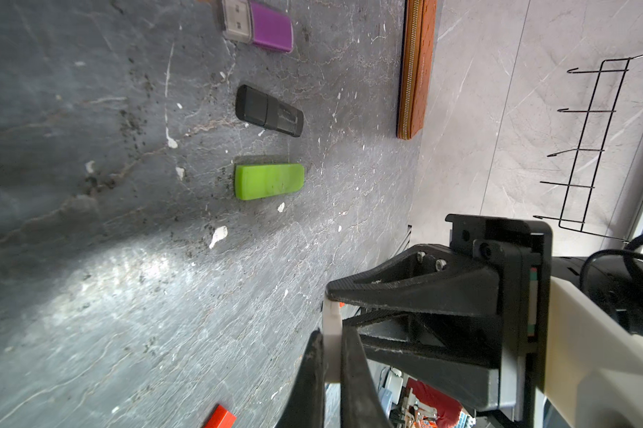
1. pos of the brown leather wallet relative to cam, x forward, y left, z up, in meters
(0.353, -0.119, 0.197)
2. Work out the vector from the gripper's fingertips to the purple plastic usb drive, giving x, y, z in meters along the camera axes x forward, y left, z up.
(0.024, 0.039, 0.135)
